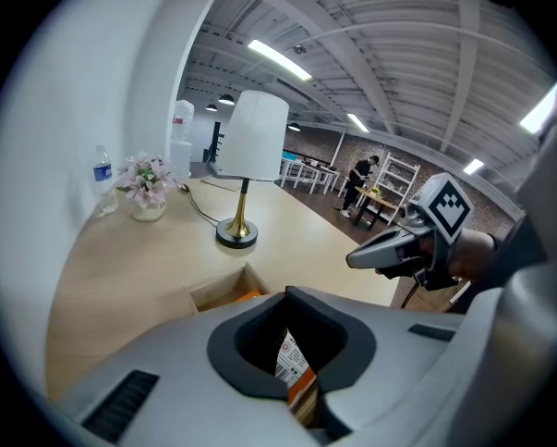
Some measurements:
Query: So how far away from us is the container at (219, 289) in this picture?
Result: About 0.23 m.
Query: am i right that point (318, 198) is further from camera than point (163, 142)
Return a boolean.
Result: True
Query: how far away is point (277, 251) from the camera in this shot
Result: About 0.42 m.
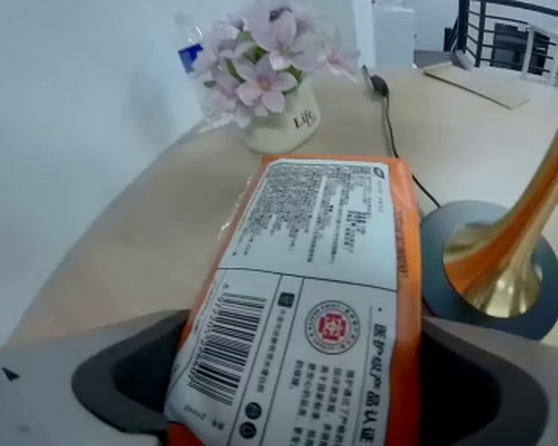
Query: So how far away from us is the tissue pack at (307, 336) in this picture?
Result: About 0.07 m.
Query: am i right that point (375, 141) is further from camera than point (287, 27)
Return a boolean.
Result: True
Query: how far away is point (281, 130) from the camera in this shot
Result: About 0.30 m.
